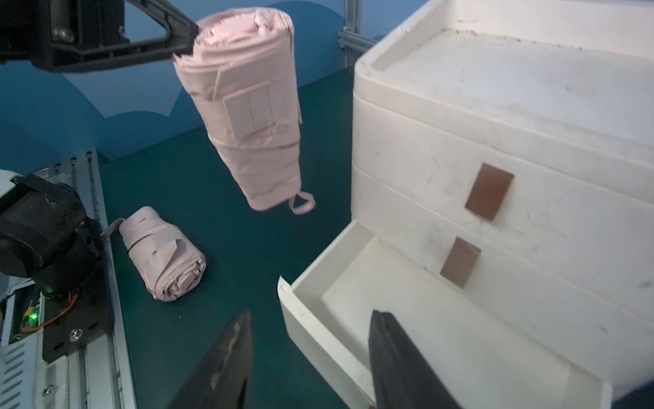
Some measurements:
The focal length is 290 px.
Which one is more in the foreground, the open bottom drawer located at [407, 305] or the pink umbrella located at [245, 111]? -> That's the pink umbrella.
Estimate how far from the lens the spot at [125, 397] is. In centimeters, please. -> I'd estimate 31.6 cm.
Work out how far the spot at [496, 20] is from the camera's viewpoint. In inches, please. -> I'd say 12.6 in.
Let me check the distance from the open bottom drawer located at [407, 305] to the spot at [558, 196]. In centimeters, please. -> Just about 21.6 cm.
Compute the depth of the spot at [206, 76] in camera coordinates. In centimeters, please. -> Approximately 15.5 cm.
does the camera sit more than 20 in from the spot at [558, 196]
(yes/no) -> No.
